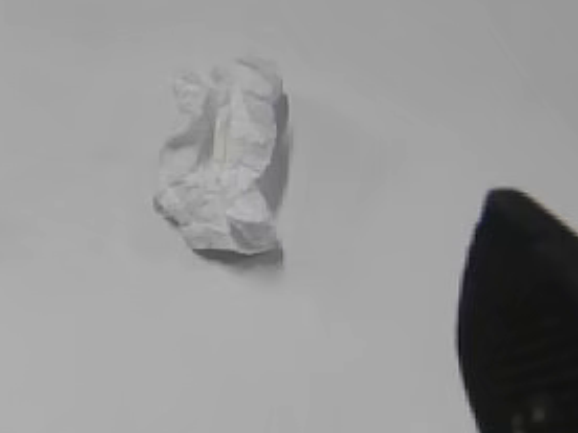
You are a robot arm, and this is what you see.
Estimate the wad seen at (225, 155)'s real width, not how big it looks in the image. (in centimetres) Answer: 4.4 cm
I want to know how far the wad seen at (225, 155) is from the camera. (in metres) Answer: That's 0.374 m.
